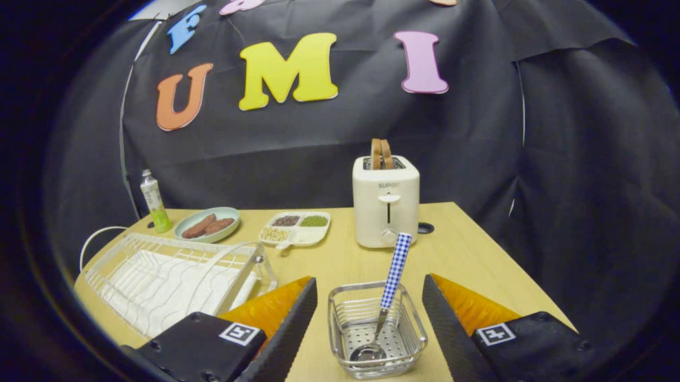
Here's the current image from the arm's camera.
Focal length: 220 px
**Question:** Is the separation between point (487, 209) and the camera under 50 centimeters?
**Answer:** no

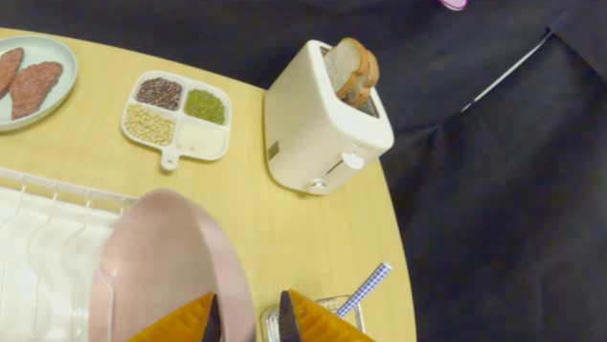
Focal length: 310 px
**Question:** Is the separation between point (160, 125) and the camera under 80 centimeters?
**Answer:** yes

